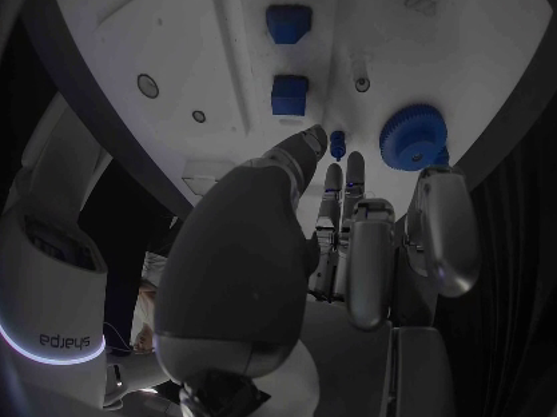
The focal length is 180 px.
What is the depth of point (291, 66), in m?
0.104
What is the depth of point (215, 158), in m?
0.199
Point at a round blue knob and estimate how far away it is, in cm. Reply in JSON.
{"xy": [414, 135], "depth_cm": 12.5}
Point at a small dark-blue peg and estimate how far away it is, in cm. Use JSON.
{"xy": [337, 145], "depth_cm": 15.0}
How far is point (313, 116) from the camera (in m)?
0.135
